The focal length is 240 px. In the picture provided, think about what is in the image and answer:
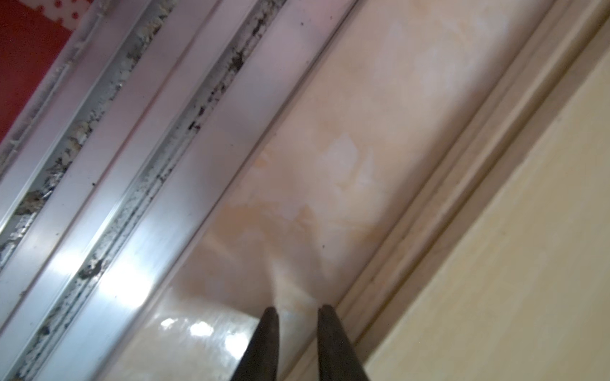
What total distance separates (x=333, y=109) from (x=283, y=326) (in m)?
0.084

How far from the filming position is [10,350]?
0.090m

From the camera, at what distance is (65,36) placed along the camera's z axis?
0.095m

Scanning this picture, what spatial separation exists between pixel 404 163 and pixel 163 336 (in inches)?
4.40

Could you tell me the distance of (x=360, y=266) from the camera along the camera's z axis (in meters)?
0.106

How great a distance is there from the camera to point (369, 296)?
98 mm

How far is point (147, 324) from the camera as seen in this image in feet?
0.282

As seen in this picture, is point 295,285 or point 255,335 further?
point 295,285

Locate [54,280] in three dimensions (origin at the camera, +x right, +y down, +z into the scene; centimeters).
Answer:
(-9.7, 3.3, 9.1)

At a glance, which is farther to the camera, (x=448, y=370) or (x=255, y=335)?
(x=448, y=370)

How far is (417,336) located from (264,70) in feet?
0.371

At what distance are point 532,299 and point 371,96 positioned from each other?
108 millimetres

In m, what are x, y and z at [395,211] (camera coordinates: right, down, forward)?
(0.038, 0.008, 0.105)

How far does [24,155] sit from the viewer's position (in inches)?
4.08

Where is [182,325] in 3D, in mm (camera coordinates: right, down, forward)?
(-46, 47, 89)

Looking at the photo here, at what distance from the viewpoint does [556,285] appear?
0.364 feet

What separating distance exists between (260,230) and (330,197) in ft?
0.097

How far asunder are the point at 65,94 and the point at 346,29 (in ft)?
0.406

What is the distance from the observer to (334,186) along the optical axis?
0.310 feet

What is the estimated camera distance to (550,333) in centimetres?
11.7
